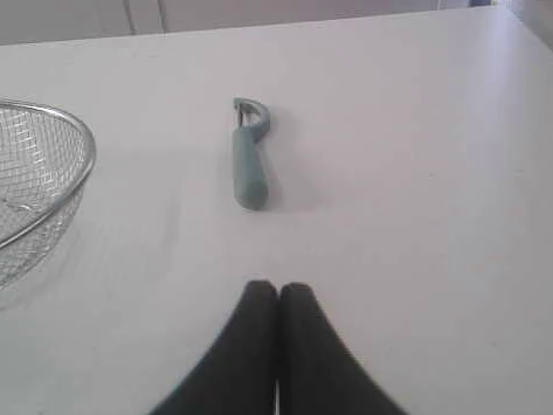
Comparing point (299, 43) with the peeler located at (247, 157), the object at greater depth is point (299, 43).
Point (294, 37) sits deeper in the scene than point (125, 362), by 13.3 in.
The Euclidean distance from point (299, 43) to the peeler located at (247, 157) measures 10.2 in.
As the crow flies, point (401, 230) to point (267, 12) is 30.7 in.
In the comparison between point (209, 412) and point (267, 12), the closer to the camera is point (209, 412).
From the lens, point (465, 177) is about 16.2 in away.
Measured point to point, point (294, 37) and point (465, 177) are 12.5 in apart.
